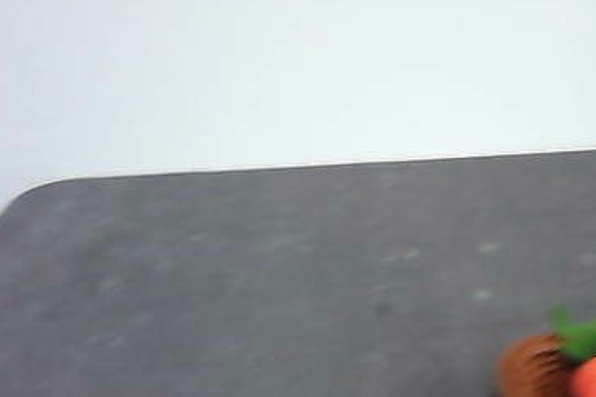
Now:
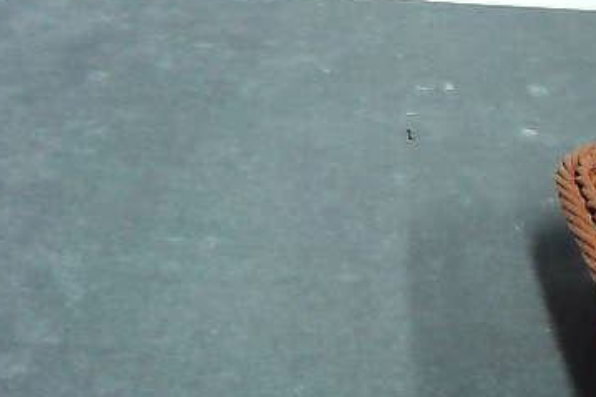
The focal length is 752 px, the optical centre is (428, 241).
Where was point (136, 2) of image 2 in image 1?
[133, 196]
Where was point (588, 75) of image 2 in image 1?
[533, 226]
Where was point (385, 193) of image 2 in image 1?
[366, 375]
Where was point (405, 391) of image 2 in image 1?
out of view
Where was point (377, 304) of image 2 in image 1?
out of view
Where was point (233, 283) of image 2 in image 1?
out of view
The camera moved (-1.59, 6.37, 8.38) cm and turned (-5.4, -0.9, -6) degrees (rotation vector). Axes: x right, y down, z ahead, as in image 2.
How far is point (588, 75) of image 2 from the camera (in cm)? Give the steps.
Same point in image 1: (533, 226)
Lens distortion: small
Without the rotation = (533, 226) rotated by (5.4, 0.9, 6) degrees = (550, 167)
Parallax in y = 167 - 75 = 92 px
Pixels from centre = 167 - 241 = -74 px
Depth = (focal length · move down - pixels from centre · move ahead) / parallax = (752 · 6.37 - (-74) · 8.38) / 92 = (4790.24 - (-620.12)) / 92 = 5410.36 / 92 = 58.8 cm
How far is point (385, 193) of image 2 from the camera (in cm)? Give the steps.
Same point in image 1: (366, 375)
Lens distortion: small
Without the rotation = (366, 375) rotated by (5.4, 0.9, 6) degrees = (369, 296)
Parallax in y = 296 - 193 = 103 px
Pixels from centre = 296 - 241 = 55 px
Depth = (focal length · move down - pixels from centre · move ahead) / parallax = (752 · 6.37 - 55 · 8.38) / 103 = (4790.24 - 460.9) / 103 = 4329.34 / 103 = 42.0 cm
